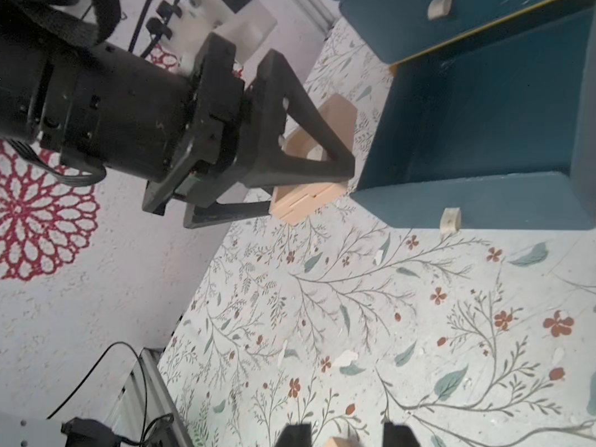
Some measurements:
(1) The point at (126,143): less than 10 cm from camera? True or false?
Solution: false
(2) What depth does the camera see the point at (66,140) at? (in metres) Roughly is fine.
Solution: 0.19 m
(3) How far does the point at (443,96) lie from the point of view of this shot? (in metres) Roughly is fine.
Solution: 0.41 m
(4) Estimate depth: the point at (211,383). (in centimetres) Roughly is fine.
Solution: 52 cm
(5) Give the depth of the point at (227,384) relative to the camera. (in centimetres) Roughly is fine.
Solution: 48 cm
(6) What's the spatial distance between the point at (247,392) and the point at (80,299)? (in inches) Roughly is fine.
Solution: 16 in
